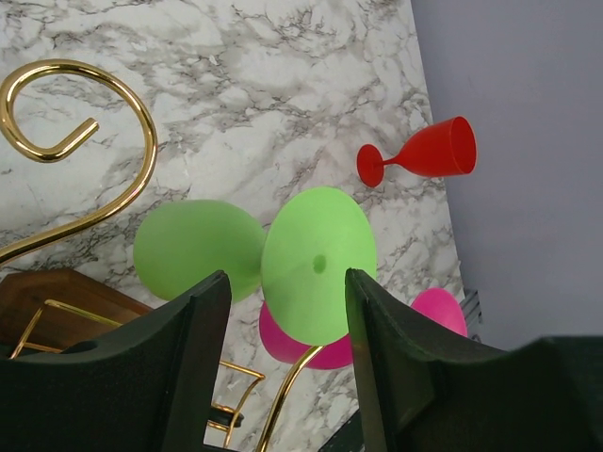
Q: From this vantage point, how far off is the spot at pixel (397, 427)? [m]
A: I'd estimate 0.070 m.
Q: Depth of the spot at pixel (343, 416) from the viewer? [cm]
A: I'd estimate 58.3 cm.
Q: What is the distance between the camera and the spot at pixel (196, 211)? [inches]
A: The depth is 9.4 in.
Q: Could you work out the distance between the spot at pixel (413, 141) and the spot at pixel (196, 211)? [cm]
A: roughly 41.0 cm
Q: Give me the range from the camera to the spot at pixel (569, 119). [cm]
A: About 66.1 cm.
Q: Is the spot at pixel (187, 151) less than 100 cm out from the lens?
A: Yes.
